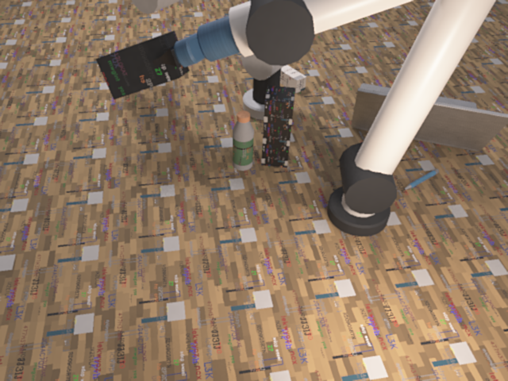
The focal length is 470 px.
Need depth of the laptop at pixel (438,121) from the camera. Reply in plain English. 114.3 centimetres.
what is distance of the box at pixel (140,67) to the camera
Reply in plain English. Roughly 78.9 centimetres.
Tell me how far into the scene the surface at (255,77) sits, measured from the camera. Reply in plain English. The surface at (255,77) sits about 124.4 centimetres away.
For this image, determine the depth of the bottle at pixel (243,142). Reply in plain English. Close to 109.9 centimetres.
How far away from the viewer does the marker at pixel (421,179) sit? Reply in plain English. Roughly 114.0 centimetres from the viewpoint.
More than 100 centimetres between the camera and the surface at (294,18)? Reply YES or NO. NO.
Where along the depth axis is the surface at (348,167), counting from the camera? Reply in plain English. Its depth is about 96.6 centimetres.
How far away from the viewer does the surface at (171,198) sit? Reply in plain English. About 108.1 centimetres from the camera.
